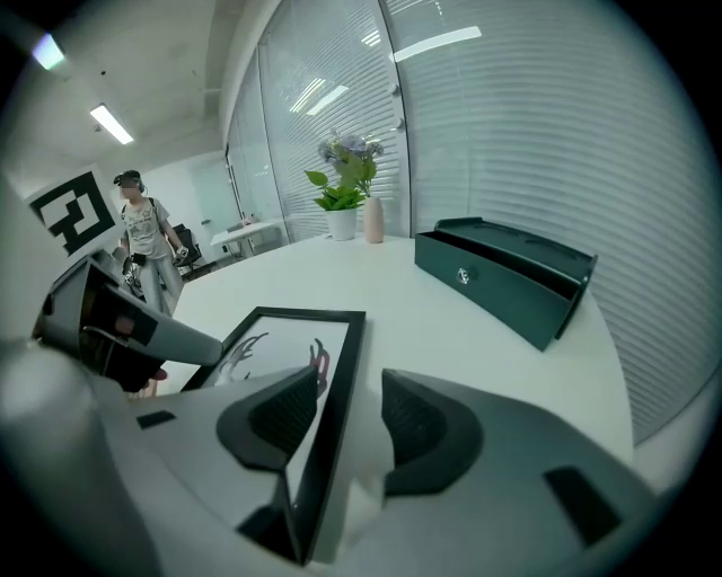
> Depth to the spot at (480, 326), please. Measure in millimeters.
161
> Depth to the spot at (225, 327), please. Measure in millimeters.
205
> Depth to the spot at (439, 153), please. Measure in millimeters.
334
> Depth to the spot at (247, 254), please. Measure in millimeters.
1460
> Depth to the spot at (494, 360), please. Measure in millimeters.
123
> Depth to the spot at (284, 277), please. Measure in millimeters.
326
